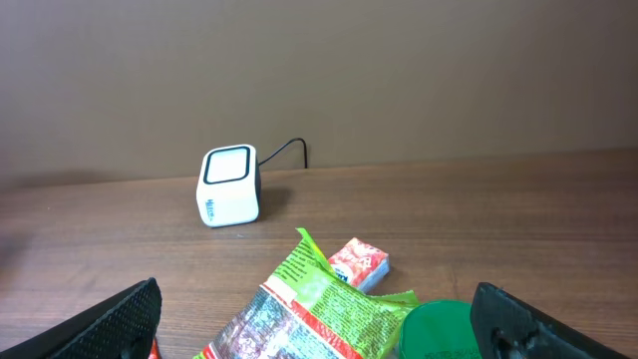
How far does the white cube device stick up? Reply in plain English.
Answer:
I'd say 0.09 m.
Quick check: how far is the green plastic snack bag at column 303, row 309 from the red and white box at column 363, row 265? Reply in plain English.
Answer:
About 0.10 m, straight-line.
